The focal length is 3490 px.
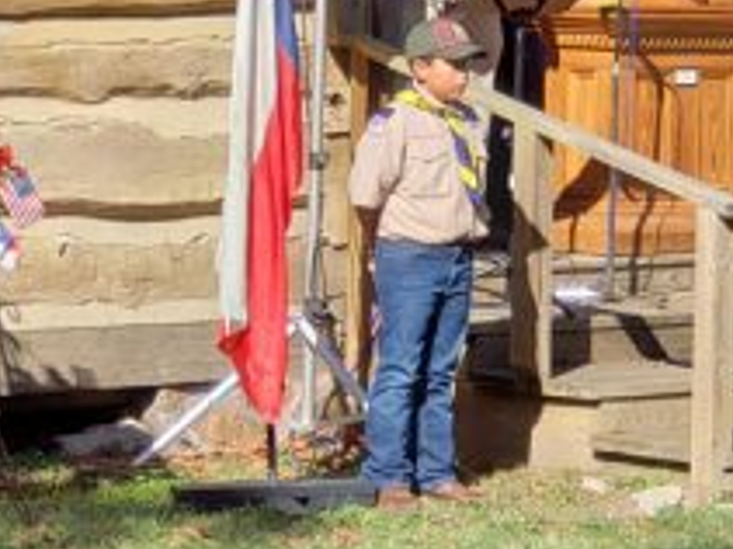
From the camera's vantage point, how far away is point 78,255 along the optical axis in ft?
40.9

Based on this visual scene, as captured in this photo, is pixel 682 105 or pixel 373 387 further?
pixel 682 105

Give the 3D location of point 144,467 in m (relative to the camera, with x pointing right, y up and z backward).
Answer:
(-0.78, -0.67, -12.24)

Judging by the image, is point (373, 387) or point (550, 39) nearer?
point (373, 387)

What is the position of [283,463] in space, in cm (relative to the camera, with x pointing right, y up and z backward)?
(-29, -66, -1226)

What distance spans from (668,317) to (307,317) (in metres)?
1.58

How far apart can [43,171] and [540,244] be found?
5.82 feet

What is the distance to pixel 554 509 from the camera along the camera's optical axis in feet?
38.0

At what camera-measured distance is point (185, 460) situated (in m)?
12.5

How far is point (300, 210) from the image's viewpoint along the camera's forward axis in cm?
1294

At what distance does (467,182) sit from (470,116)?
0.29 metres

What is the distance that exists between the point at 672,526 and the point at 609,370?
1.56m

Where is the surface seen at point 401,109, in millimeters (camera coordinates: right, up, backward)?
(117, 555, -11755)

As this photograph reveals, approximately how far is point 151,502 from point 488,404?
154cm

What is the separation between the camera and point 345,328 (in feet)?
42.3

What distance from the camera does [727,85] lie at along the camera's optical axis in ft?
46.9

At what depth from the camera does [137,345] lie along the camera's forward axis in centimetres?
1261

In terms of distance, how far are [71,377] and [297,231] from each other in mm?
1054

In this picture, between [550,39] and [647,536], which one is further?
[550,39]

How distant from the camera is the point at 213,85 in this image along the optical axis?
41.8 ft

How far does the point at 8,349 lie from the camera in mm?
12315
